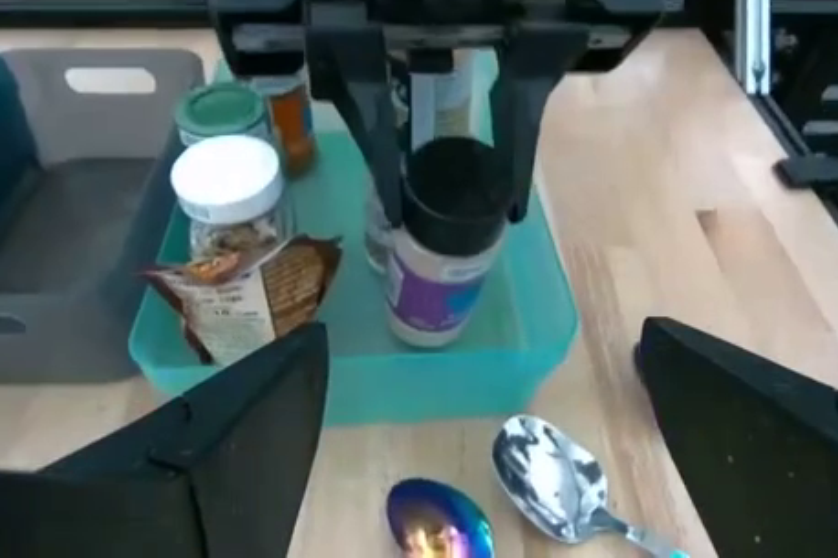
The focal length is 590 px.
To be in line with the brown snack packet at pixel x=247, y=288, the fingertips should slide 7.5 cm left.
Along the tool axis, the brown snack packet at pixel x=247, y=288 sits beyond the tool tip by 9.8 cm.
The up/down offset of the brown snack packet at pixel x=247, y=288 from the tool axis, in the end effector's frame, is 3.6 cm down.
